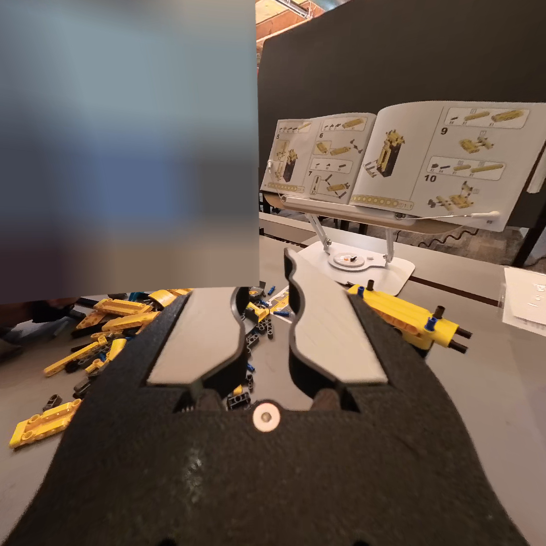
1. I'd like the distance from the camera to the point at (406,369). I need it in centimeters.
It's 6.7 cm away.
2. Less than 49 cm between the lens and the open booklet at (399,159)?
yep
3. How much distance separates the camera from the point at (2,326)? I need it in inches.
It's about 11.9 in away.
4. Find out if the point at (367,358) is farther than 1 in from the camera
yep
